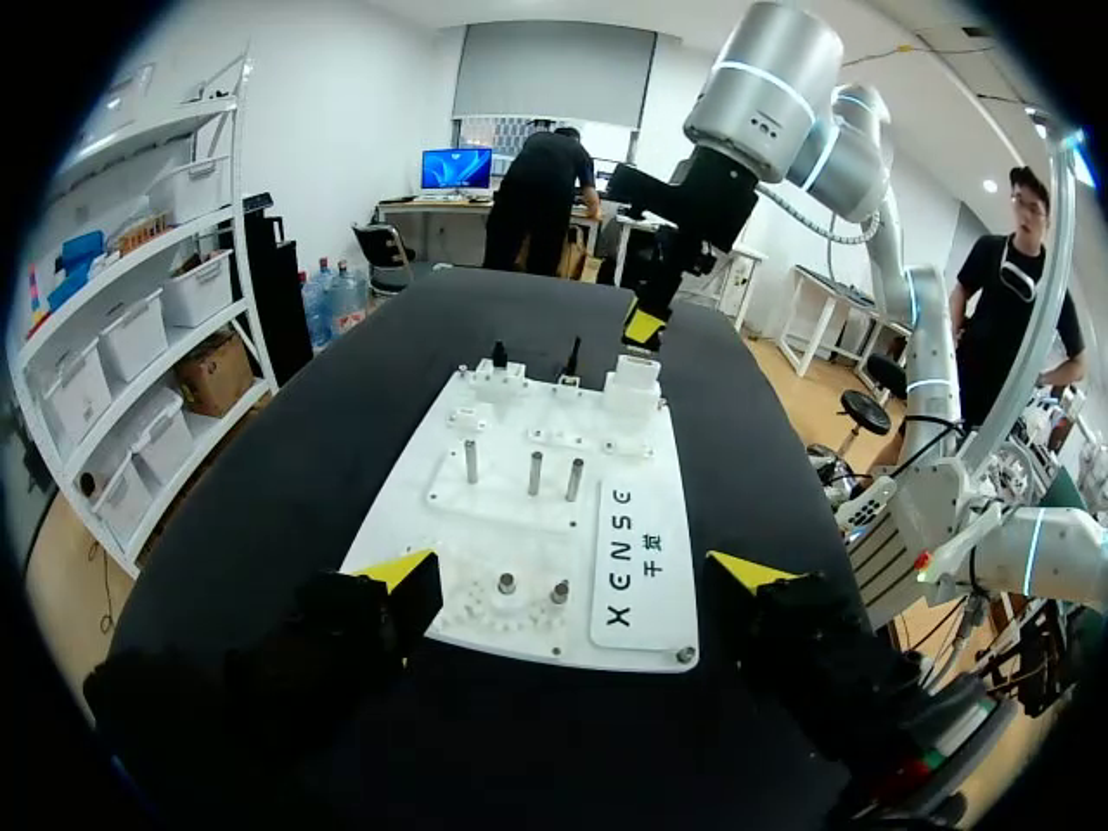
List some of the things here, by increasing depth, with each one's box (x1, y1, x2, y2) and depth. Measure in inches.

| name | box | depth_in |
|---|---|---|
| black office chair | [351, 223, 435, 298] | 42.9 |
| white desk | [377, 199, 601, 258] | 83.7 |
| computer monitor | [421, 147, 492, 190] | 94.0 |
| white desk | [776, 267, 911, 390] | 94.0 |
| white desk | [615, 215, 765, 331] | 106.7 |

